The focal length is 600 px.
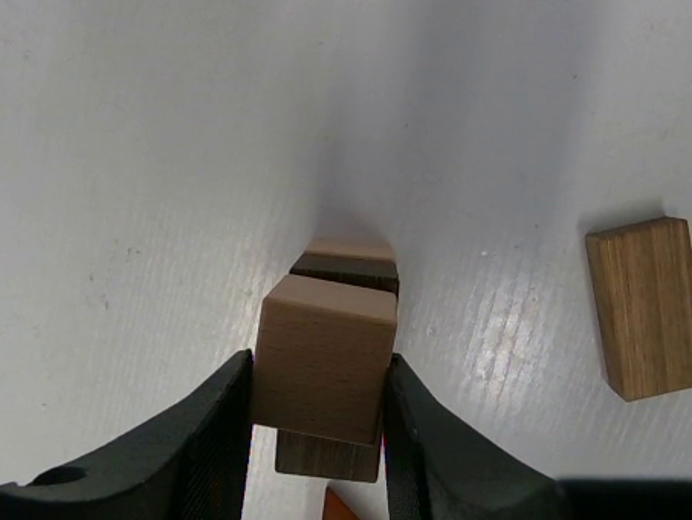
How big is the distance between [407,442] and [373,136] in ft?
0.462

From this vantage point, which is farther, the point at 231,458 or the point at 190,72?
the point at 190,72

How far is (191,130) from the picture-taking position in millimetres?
212

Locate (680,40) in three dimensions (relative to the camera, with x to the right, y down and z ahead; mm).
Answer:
(111, -73, 202)

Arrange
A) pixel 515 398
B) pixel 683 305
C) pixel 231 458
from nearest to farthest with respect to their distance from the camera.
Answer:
pixel 231 458 → pixel 683 305 → pixel 515 398

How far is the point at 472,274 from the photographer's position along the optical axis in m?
0.216

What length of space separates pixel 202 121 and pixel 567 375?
0.162m

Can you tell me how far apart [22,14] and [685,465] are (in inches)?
11.53

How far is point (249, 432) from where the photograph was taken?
134 mm

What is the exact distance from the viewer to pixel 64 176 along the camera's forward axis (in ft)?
0.711

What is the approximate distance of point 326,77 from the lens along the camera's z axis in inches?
8.19

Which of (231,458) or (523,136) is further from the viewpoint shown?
(523,136)

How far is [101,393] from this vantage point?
22.9 cm

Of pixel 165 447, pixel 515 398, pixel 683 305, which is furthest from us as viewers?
pixel 515 398

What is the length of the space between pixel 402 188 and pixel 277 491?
5.03 inches

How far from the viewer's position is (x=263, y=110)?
0.690ft

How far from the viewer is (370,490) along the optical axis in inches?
9.10

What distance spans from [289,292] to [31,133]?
133mm

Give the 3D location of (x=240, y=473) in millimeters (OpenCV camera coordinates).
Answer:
(-22, 44, 122)

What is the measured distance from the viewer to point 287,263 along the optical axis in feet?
0.716

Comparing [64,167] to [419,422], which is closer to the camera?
[419,422]

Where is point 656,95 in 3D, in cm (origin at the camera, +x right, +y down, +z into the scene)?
(10.5, -5.5, 20.5)

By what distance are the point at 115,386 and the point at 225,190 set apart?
0.088m
